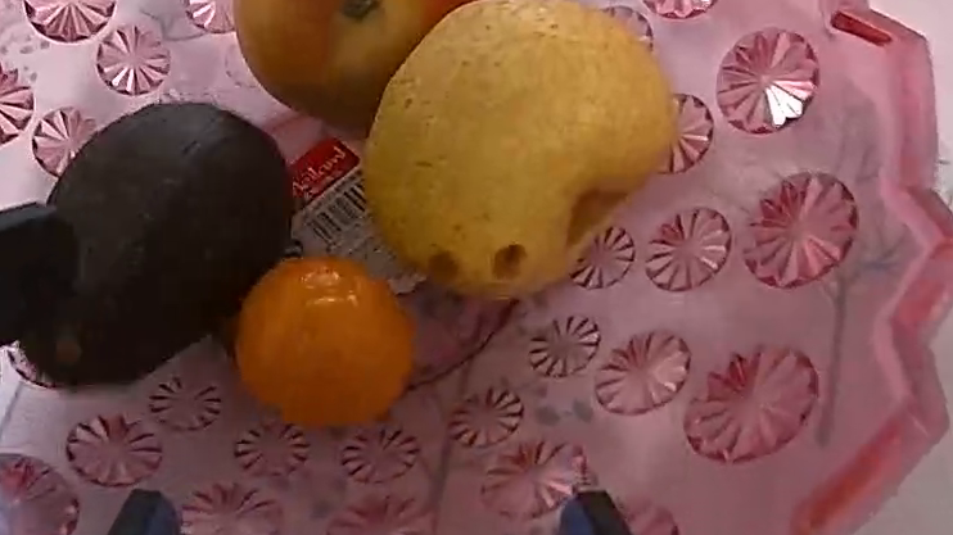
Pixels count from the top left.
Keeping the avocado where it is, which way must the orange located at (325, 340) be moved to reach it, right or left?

Left

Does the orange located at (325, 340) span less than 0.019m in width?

No

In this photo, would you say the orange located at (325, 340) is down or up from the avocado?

Down

